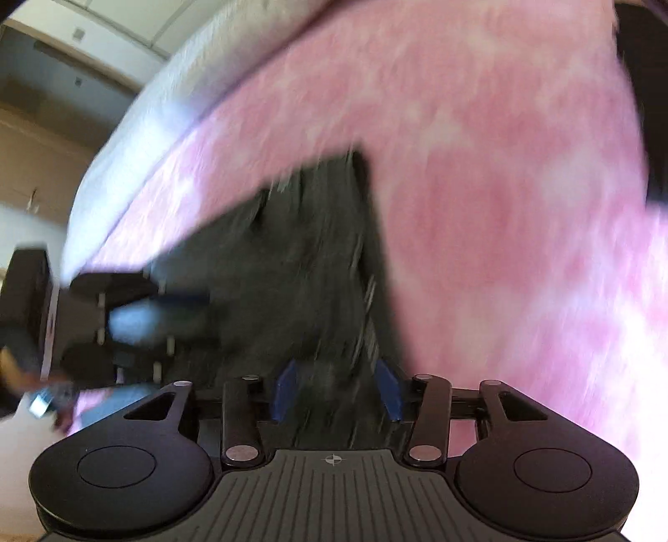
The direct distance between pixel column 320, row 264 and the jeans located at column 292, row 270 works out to 1.3 inches.
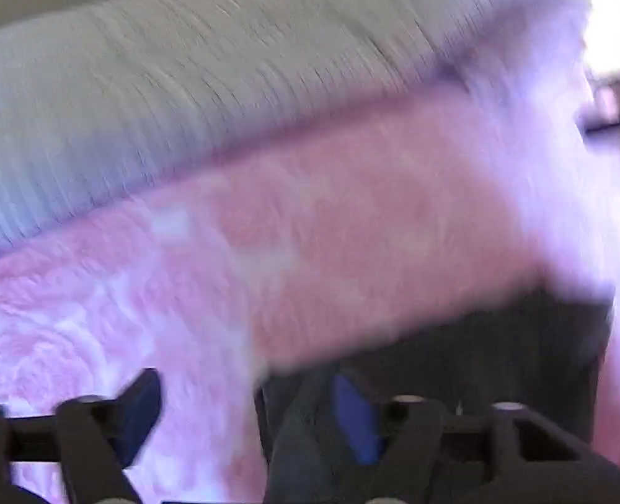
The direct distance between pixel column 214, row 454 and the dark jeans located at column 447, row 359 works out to 8.0 inches.
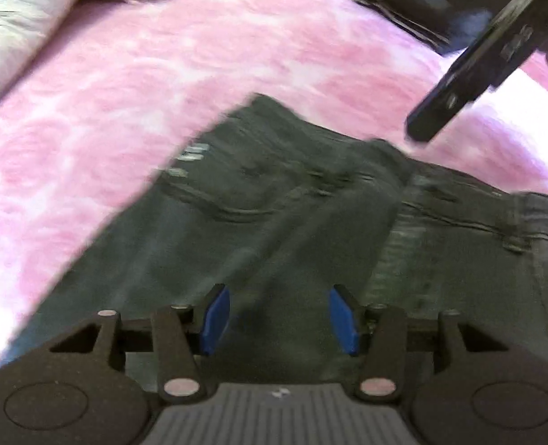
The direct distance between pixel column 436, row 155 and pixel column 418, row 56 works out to 6.7 inches.
